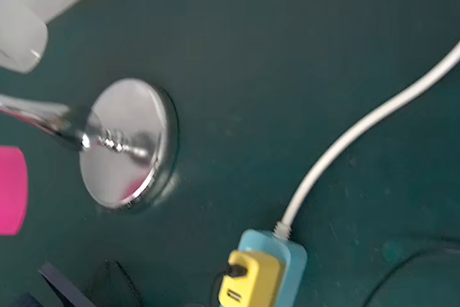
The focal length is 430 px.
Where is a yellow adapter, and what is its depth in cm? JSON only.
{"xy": [247, 293], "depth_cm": 31.8}
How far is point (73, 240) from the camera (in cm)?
55.2
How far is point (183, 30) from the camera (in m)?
0.495
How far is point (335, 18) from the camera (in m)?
0.382
